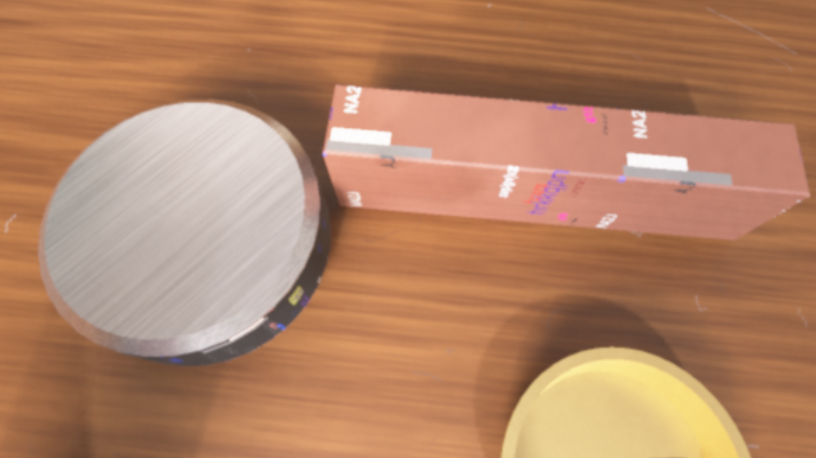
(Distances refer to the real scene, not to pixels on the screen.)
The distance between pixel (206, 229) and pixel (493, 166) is 89 mm.
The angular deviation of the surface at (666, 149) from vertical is 90°.
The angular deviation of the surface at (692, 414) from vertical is 8°.
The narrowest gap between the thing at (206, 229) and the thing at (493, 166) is 4 mm.
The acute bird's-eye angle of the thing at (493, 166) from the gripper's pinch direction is 5°.
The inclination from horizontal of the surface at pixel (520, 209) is 90°.
